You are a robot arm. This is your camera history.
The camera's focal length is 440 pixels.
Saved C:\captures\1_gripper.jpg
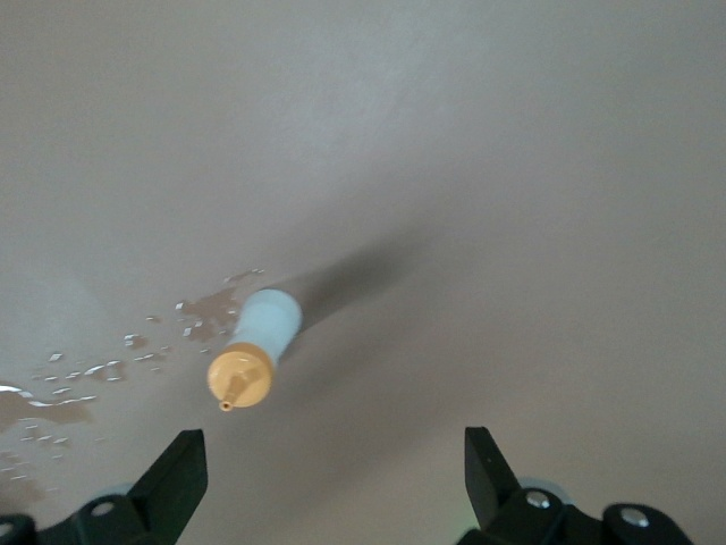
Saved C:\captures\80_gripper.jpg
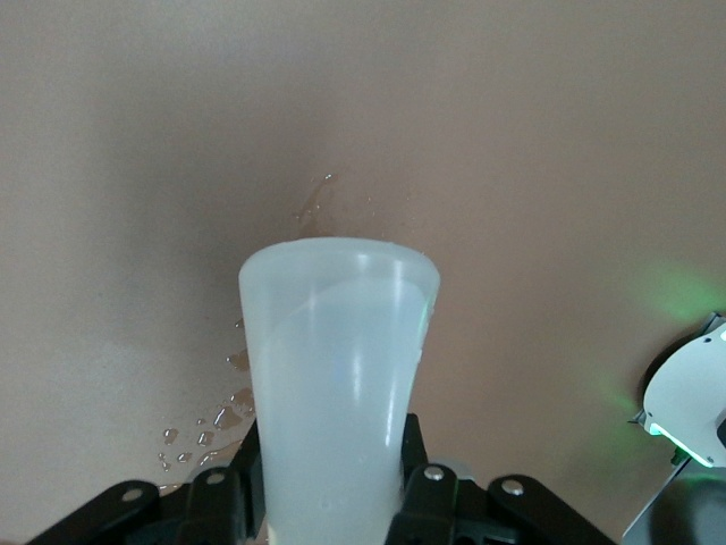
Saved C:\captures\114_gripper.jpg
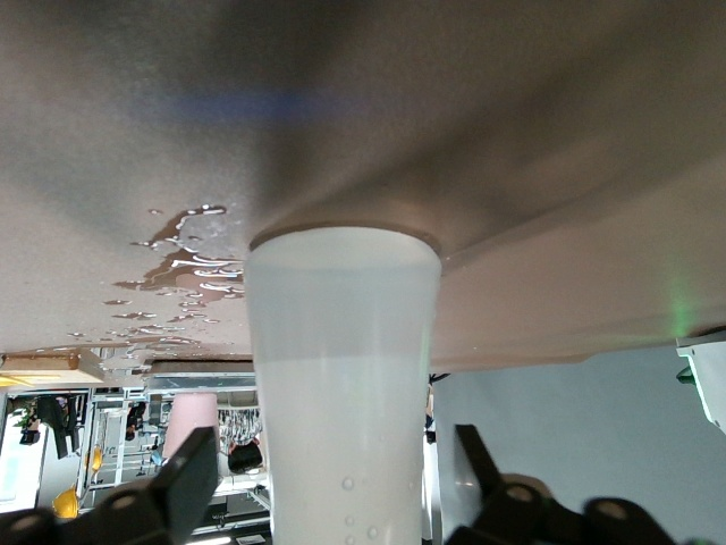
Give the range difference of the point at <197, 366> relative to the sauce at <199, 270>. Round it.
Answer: That's about 39 centimeters.
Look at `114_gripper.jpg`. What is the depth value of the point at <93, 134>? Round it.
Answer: 8 centimeters from the camera.
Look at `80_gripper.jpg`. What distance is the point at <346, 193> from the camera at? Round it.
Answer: About 35 centimeters.
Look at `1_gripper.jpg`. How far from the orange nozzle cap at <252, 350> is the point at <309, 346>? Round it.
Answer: Somewhere around 16 centimeters.
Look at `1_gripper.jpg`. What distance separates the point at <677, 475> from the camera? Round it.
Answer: 60 centimeters.
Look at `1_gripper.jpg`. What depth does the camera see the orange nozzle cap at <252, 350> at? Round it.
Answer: 38 centimeters or so.
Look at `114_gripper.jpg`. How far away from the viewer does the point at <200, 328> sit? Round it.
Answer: It's 32 centimeters away.
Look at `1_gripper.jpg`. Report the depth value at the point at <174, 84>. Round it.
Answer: Maybe 46 centimeters.
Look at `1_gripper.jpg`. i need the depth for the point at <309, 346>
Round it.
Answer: Roughly 54 centimeters from the viewpoint.
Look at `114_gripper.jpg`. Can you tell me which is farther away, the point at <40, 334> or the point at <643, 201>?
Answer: The point at <40, 334> is further.
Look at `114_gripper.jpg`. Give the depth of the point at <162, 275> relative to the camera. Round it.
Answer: 18 centimeters or so.
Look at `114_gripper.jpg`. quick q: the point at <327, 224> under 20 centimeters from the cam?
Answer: yes
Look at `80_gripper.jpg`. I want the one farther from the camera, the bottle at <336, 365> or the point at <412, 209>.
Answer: I'd go with the point at <412, 209>.
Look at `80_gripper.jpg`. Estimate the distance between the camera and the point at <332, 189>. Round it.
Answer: 34 centimeters from the camera.
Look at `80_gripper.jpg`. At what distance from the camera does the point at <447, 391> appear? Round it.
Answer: Estimated at 48 centimeters.
